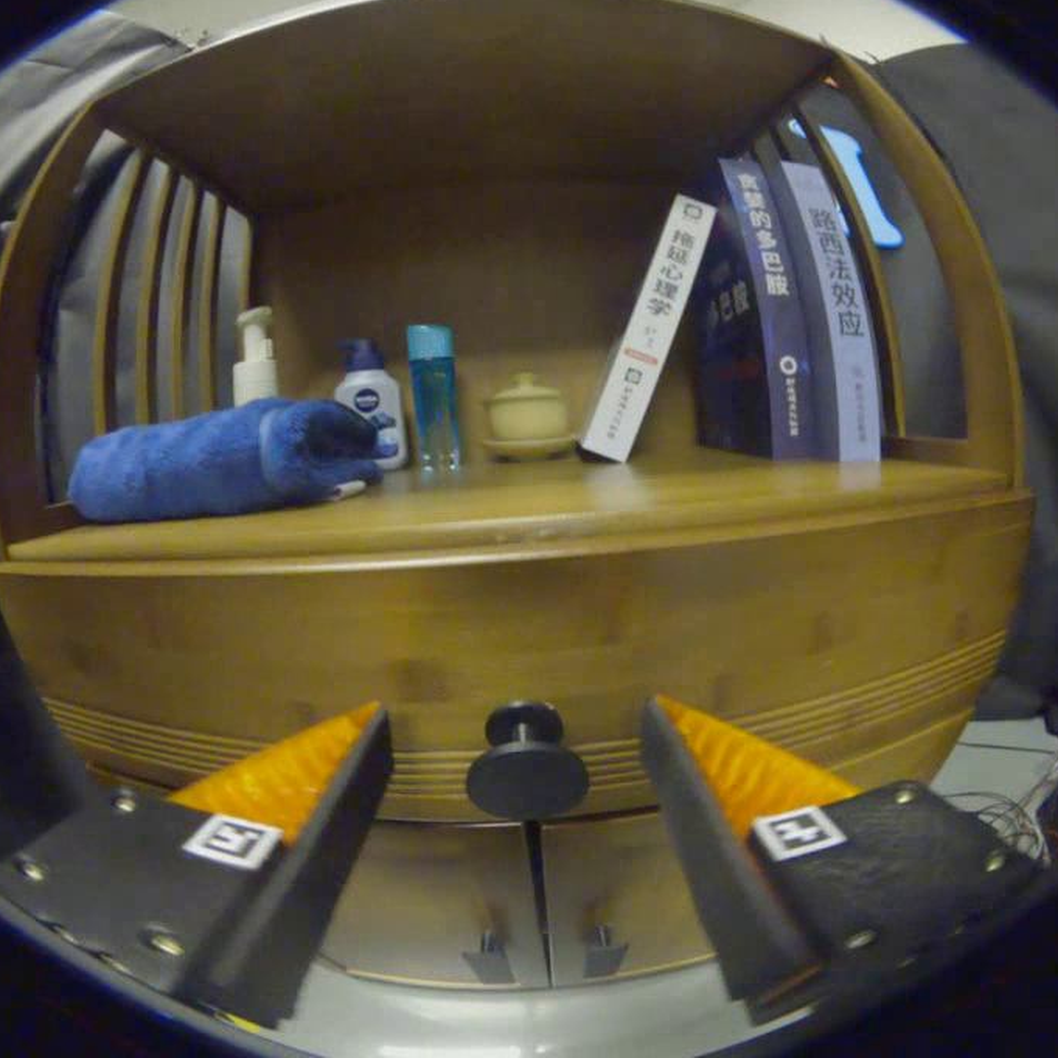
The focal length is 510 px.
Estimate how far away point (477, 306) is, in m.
0.487
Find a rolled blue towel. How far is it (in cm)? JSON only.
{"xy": [222, 462], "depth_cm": 21.6}
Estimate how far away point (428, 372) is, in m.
0.415
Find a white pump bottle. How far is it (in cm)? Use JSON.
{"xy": [255, 356], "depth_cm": 39.7}
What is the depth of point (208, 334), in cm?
38.3
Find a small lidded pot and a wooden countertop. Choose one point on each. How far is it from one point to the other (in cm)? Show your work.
Small lidded pot: pixel (529, 414), depth ≈ 40.5 cm
Wooden countertop: pixel (602, 507), depth ≈ 17.9 cm
Offset in the image plane ≈ 9.6 cm
Depth offset = 40.5 − 17.9 = 22.6 cm
Distance = √(offset in the image plane² + depth offset²) = √(9.6² + 22.6²) = 24.6 cm
